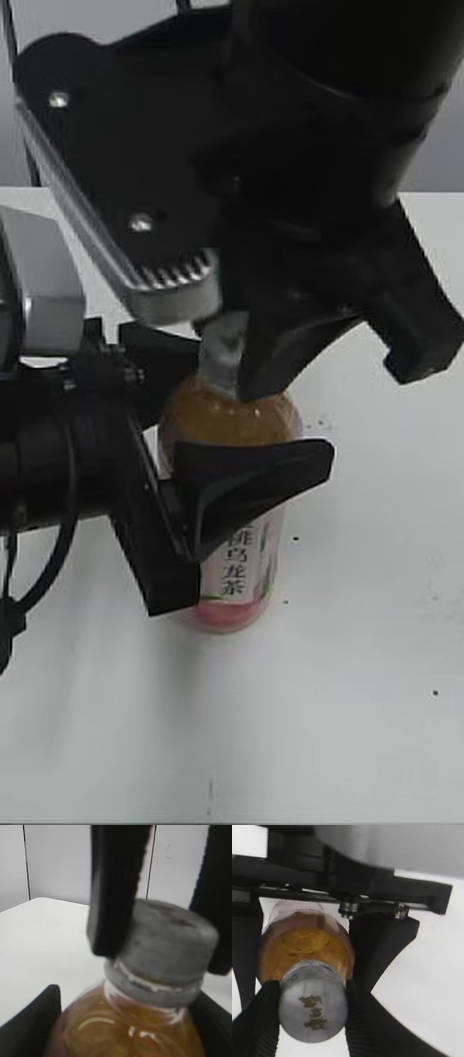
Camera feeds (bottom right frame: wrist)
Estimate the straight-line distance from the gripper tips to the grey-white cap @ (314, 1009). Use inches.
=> 0.6
